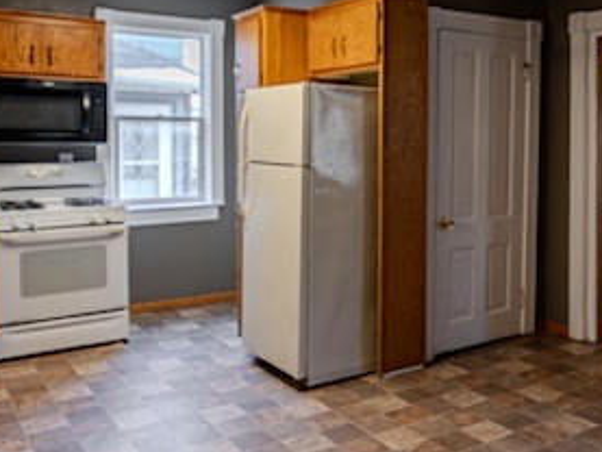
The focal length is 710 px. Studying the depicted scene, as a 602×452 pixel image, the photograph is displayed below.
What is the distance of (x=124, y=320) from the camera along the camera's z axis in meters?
4.97

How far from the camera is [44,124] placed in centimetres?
496

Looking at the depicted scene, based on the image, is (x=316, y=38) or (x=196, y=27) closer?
(x=316, y=38)

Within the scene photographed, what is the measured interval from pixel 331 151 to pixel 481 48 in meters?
1.26

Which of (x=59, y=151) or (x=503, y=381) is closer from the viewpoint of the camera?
(x=503, y=381)

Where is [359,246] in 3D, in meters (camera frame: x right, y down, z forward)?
(0.35, 0.11, 4.05)

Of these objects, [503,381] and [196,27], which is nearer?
[503,381]

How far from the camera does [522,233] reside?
463cm

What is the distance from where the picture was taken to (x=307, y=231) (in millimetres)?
3888

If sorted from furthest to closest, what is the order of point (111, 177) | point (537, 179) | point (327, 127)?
point (111, 177), point (537, 179), point (327, 127)

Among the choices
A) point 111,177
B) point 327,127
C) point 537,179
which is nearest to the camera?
point 327,127

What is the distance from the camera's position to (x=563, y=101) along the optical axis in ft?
14.7

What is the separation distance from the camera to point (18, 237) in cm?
462

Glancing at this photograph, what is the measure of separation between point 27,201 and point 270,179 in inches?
78.6

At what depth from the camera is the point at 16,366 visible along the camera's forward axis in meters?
4.62

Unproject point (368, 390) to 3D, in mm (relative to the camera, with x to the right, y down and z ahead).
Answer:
(382, 878, 3931)

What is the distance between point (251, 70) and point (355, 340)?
74.4 inches

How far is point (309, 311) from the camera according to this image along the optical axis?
12.9 feet

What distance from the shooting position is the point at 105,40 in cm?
524

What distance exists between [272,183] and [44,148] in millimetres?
2064

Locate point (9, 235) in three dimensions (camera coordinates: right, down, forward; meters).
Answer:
(-1.72, 0.04, 4.61)

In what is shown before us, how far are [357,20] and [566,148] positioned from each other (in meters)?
1.66

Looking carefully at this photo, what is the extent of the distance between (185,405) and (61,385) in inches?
32.1
